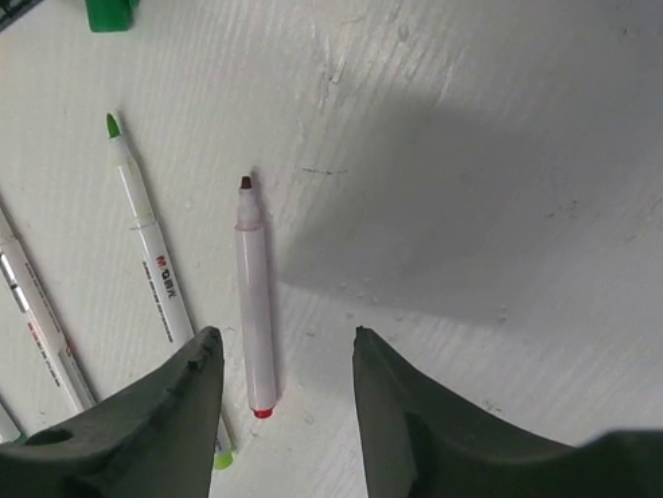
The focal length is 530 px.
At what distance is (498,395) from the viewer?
0.163 m

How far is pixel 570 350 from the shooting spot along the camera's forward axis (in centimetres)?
15.2

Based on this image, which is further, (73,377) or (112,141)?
(73,377)

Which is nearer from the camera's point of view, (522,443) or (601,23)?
(522,443)

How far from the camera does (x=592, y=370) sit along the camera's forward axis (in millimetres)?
153

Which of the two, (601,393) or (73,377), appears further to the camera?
(73,377)

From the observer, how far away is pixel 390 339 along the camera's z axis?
16.7 cm

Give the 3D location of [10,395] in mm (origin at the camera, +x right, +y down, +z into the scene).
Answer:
(-151, 68, 230)

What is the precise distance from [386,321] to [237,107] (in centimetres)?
7.9

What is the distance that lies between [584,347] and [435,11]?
9.9 cm

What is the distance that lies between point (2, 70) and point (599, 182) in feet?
0.606

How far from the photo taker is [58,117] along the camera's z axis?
0.558 ft

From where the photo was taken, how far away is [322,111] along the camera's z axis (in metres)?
0.147

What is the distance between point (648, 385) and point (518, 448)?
0.106 metres

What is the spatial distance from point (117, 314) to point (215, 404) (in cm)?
8.7

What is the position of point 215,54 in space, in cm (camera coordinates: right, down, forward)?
(-3.3, -5.5, 14.9)

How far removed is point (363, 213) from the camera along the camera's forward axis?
6.07 inches

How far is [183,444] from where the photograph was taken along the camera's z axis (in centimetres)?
9.0

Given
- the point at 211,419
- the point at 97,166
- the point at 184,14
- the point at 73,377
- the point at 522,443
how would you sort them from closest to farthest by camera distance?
the point at 522,443, the point at 211,419, the point at 184,14, the point at 97,166, the point at 73,377

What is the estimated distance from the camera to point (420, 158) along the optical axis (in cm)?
14.5

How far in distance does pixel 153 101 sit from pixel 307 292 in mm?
76

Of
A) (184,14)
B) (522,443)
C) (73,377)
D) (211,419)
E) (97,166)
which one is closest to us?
(522,443)

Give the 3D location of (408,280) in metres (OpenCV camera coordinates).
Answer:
(0.023, 0.010, 0.158)
